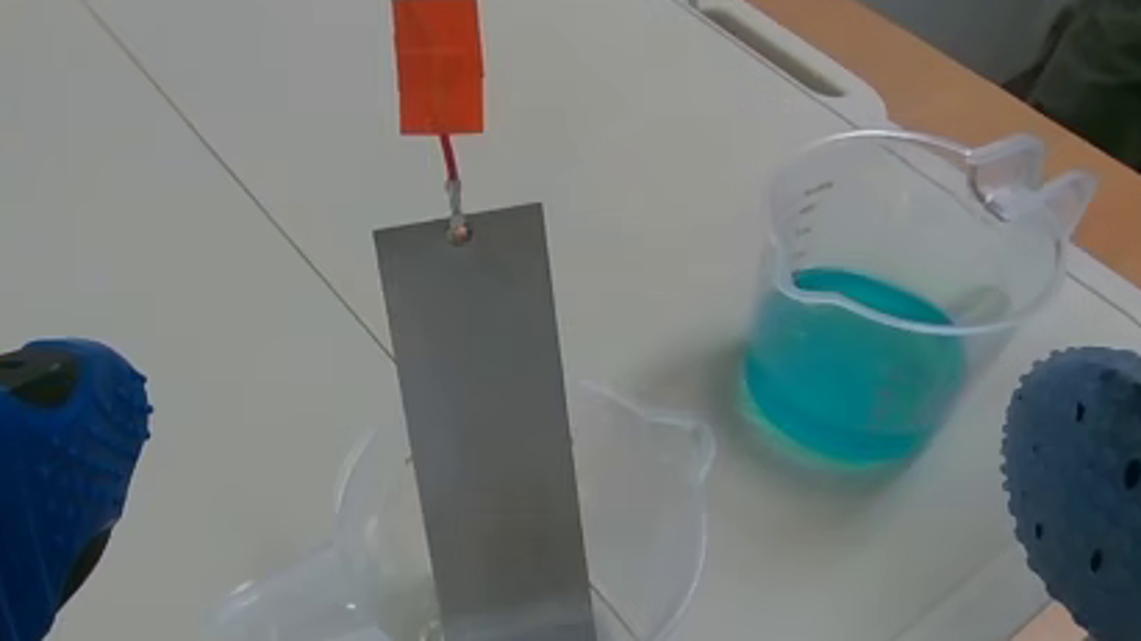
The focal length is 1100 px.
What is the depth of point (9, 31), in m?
0.542
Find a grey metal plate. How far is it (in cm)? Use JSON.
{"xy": [484, 434], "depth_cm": 30.0}
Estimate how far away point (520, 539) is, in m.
0.312
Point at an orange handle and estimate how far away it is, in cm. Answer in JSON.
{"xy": [440, 70], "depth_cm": 27.0}
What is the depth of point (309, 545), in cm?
36.8
